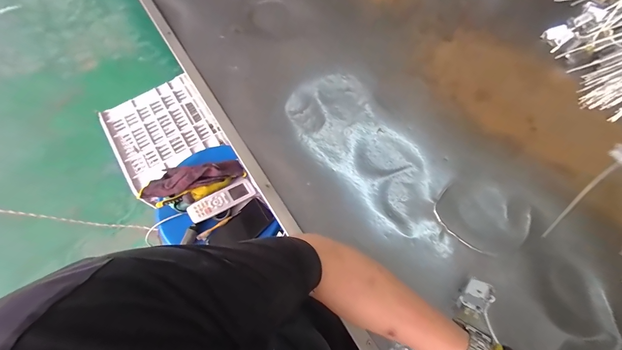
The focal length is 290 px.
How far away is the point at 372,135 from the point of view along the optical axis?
61.8 cm

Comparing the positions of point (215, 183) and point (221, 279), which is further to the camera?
point (215, 183)

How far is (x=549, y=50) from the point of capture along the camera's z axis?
69.1cm

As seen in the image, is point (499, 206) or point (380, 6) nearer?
point (499, 206)

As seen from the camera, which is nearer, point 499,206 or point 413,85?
point 499,206

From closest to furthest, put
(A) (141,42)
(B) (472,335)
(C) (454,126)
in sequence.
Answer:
(B) (472,335)
(C) (454,126)
(A) (141,42)

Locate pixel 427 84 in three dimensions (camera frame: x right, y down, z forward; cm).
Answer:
(26.3, -20.5, 65.7)

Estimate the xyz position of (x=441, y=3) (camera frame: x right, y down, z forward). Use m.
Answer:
(0.333, -0.438, 0.740)

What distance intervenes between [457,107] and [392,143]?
0.556 feet

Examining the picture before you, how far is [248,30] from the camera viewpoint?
734 mm

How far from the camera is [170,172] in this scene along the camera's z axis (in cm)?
74.4

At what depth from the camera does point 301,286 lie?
300 millimetres

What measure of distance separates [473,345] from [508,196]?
0.39 meters

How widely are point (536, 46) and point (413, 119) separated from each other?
37.6 cm

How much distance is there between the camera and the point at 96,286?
0.560 feet

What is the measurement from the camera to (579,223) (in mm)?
501

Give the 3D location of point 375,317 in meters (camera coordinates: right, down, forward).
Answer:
(0.069, 0.153, 0.311)

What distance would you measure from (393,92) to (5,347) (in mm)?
678

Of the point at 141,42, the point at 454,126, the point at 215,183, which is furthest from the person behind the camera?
the point at 141,42

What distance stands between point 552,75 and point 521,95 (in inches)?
4.18

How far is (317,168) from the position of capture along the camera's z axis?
0.58 metres

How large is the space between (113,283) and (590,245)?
0.67 meters

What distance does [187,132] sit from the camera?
913mm
